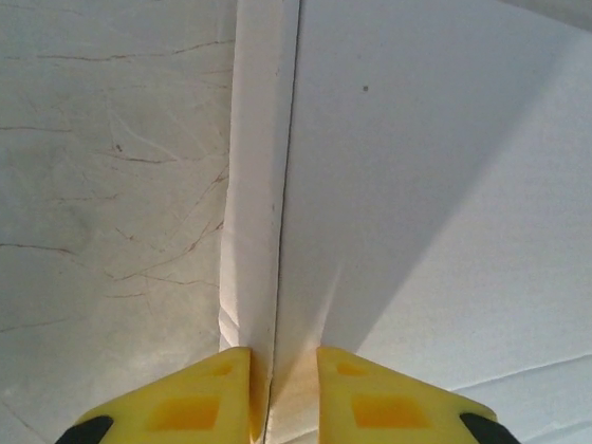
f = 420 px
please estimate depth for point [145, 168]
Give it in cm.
About 9.6cm.
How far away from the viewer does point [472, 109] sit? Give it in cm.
About 13.8cm.
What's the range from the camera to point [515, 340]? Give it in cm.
About 17.8cm.
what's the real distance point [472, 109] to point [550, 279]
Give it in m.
About 0.091m.
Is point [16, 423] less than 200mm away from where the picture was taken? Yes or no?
Yes.
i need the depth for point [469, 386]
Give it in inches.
About 6.7in.
